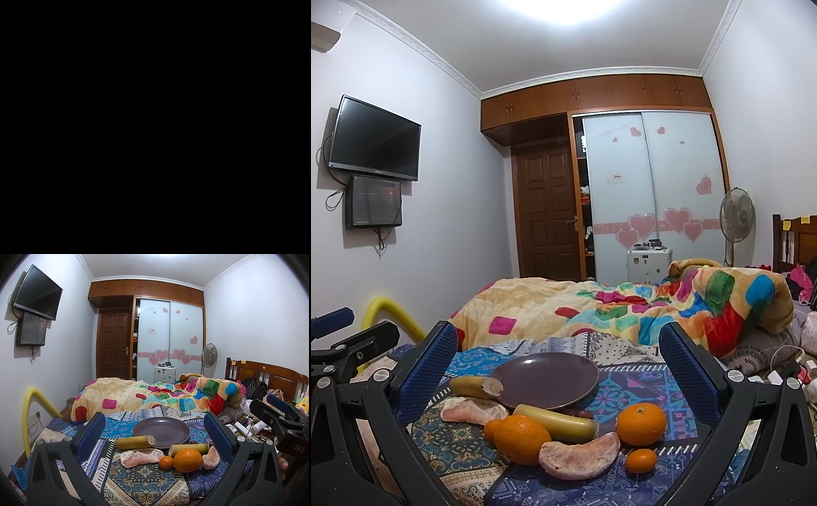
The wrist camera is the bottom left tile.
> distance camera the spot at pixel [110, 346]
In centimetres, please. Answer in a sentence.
Along the camera's viewing axis, the spot at pixel [110, 346] is 263.4cm out.
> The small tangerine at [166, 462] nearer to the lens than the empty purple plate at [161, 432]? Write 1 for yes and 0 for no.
1
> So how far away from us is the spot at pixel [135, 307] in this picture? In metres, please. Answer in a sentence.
From the viewpoint of this photo, the spot at pixel [135, 307] is 1.994m away.
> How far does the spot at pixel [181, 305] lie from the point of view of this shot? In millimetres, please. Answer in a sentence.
From the viewpoint of this photo, the spot at pixel [181, 305] is 2104mm away.
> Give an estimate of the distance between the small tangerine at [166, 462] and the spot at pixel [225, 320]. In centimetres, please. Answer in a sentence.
distance from the small tangerine at [166, 462] to the spot at pixel [225, 320] is roughly 216.8cm
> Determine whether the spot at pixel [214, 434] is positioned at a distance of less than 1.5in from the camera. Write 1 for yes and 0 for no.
0
